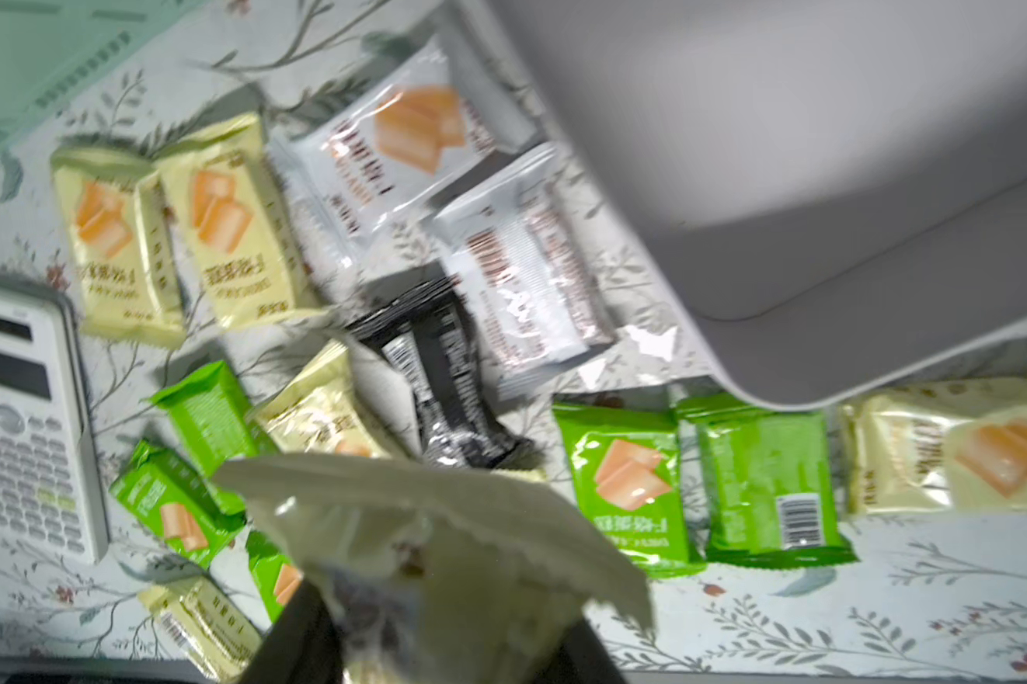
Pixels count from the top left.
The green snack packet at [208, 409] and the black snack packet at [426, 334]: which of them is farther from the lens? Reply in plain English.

Of the green snack packet at [208, 409] and the black snack packet at [426, 334], the more distant from the viewpoint is the green snack packet.

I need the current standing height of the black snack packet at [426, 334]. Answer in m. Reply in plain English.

As it sits, the black snack packet at [426, 334] is 0.026 m tall.

